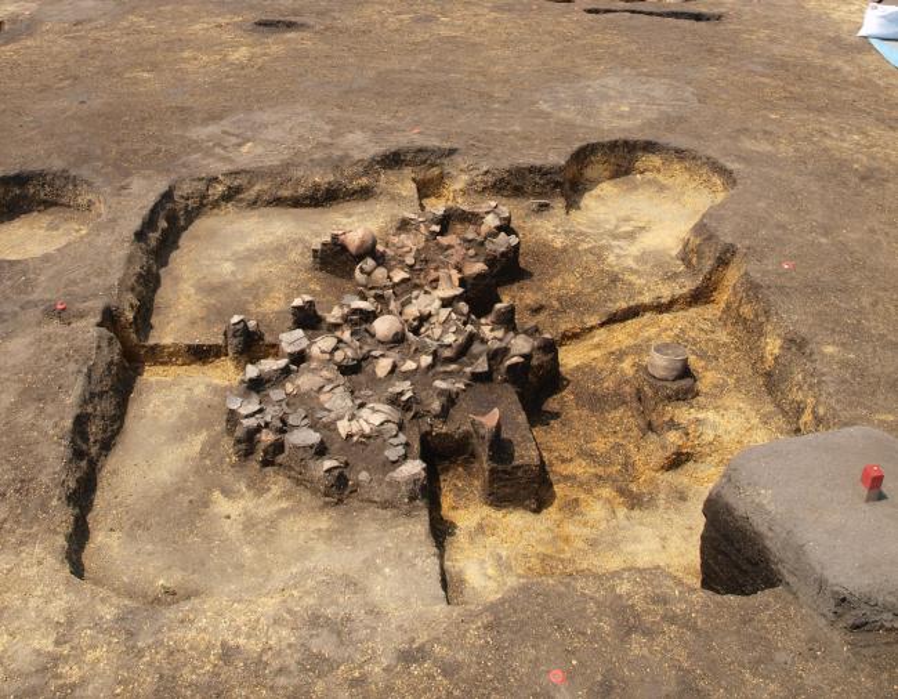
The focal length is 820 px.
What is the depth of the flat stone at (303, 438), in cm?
486.7
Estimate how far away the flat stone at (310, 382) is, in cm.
535.2
